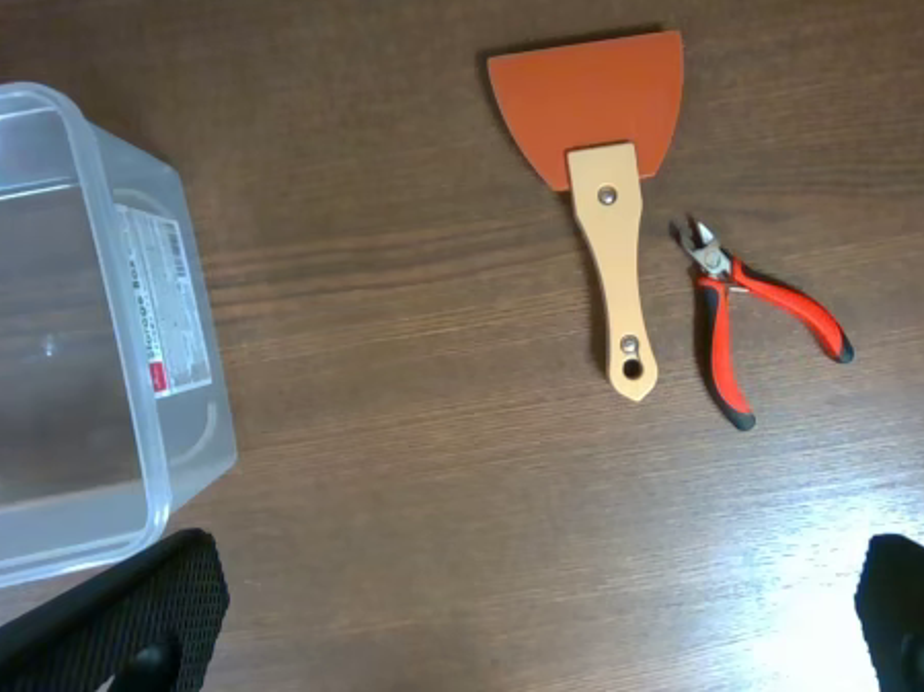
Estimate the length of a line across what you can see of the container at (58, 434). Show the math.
Physical size ≈ 18.0 cm
Edge pixels: (59, 93), (59, 573)
Size in the image = 573 - 93 = 480 px
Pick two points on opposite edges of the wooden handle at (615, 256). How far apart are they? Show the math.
Physical size ≈ 12.8 cm
Edge pixels: (600, 148), (635, 398)
Size in the image = √((635 - 600)² + (398 - 148)²) = 252 px
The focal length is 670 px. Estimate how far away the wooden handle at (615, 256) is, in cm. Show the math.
Distance = focal length × physical size / size in the image = 670 × 12.8 / 252 = 34.0 cm
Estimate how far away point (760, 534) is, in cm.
35.9
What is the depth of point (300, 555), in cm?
35.5
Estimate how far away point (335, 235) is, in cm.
35.1
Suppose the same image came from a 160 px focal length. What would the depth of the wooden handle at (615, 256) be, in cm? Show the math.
Distance = focal length × physical size / size in the image = 160 × 12.8 / 252 = 8.1 cm
